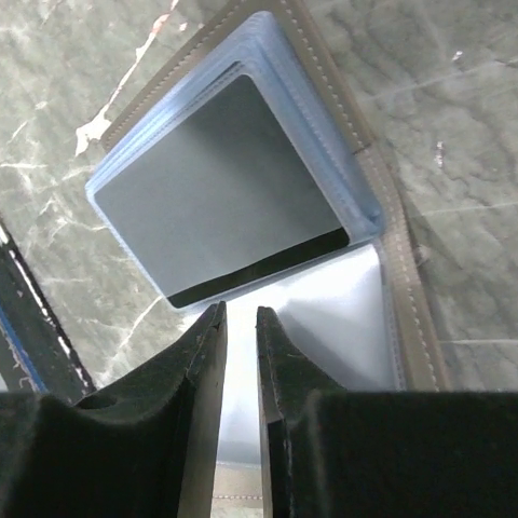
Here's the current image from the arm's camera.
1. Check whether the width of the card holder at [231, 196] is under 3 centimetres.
no
